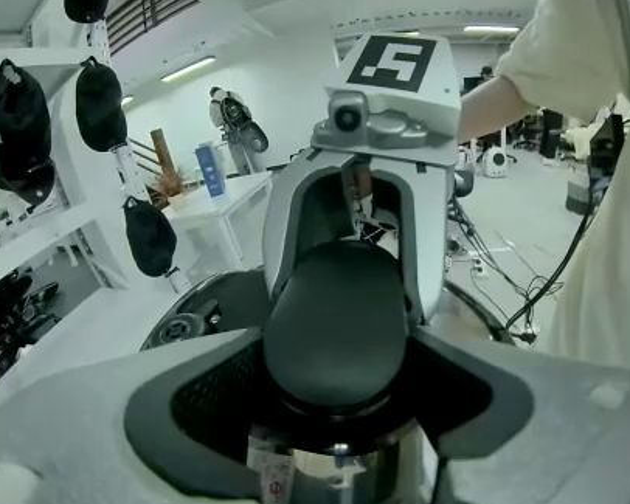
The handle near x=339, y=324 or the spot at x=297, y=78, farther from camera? the spot at x=297, y=78
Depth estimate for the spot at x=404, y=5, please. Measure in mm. 2507 millimeters
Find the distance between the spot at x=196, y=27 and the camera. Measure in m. 2.369 meters
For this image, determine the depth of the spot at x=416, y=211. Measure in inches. 4.6 inches
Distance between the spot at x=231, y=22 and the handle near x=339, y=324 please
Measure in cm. 440.2 centimeters
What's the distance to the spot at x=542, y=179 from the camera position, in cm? 228.5 centimeters
